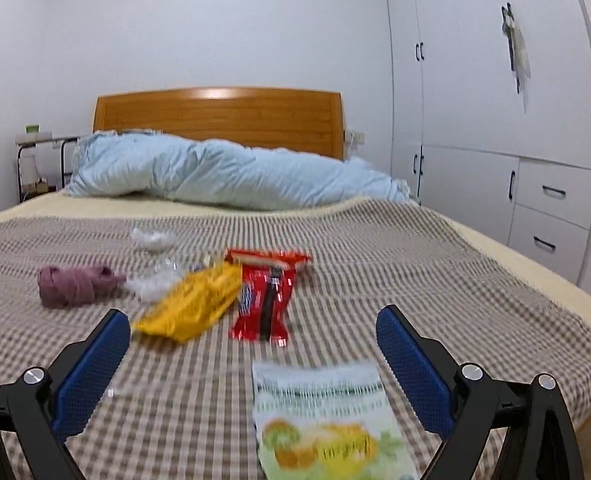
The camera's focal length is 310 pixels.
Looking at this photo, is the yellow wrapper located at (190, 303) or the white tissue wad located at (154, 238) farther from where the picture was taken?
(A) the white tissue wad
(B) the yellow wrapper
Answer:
A
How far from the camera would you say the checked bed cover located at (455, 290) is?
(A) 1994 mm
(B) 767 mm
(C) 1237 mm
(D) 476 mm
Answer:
D
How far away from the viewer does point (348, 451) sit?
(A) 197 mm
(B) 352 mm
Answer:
A
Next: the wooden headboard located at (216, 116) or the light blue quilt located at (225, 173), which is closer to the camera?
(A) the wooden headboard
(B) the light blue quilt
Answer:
B
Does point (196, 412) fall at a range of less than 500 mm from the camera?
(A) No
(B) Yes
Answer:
B
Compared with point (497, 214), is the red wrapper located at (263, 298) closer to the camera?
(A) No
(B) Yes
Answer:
B
